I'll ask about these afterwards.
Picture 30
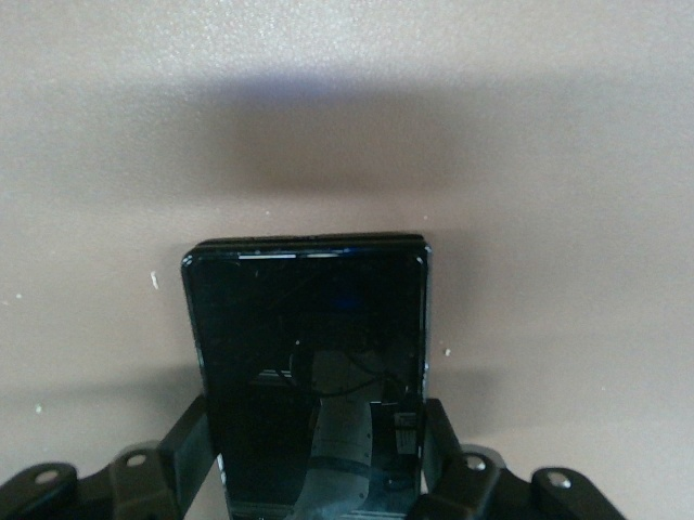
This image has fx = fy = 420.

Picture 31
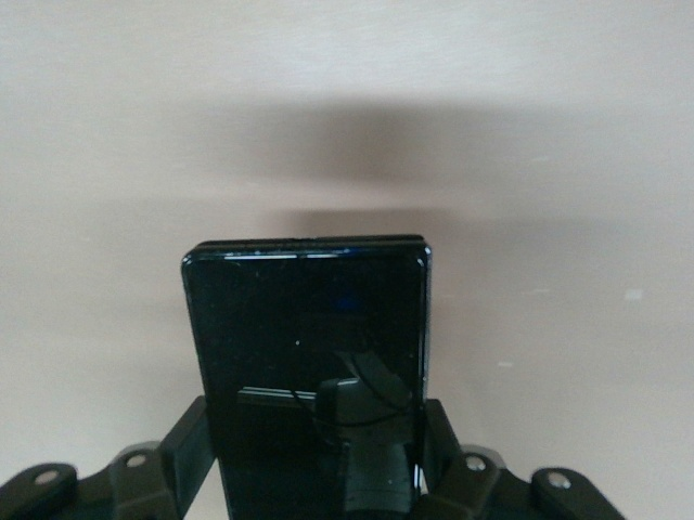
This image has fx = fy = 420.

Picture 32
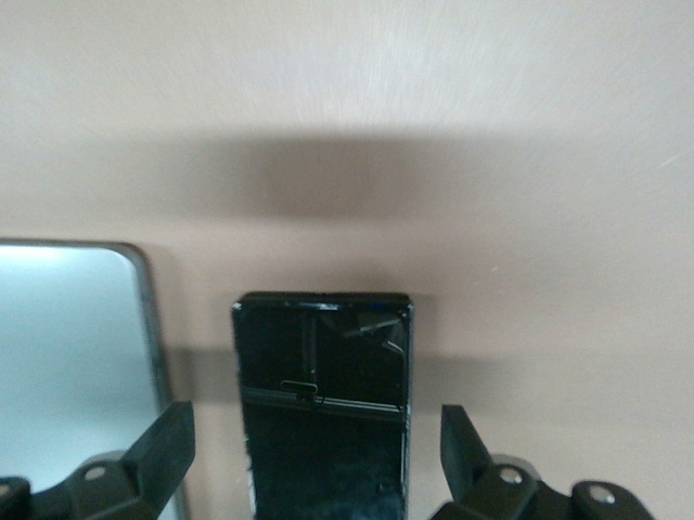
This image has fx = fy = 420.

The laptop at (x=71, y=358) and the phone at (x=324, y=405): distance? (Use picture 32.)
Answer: Around 4.2 inches
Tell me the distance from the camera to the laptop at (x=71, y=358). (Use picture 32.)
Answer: Around 6.8 inches
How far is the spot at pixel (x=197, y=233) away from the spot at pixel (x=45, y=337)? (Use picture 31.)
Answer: Around 4.6 inches
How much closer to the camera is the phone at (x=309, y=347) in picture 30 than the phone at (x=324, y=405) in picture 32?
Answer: 1.7 inches
